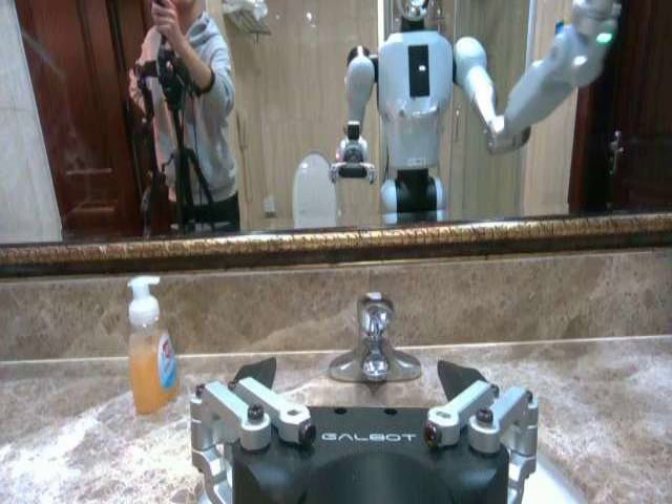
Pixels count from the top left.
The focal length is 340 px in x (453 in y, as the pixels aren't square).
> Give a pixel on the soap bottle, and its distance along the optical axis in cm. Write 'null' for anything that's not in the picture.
(149, 345), 49.9 centimetres
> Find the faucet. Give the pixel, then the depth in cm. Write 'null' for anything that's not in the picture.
(374, 341), 49.5 centimetres
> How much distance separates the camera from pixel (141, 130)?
170.1 centimetres
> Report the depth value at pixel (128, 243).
58.1 centimetres
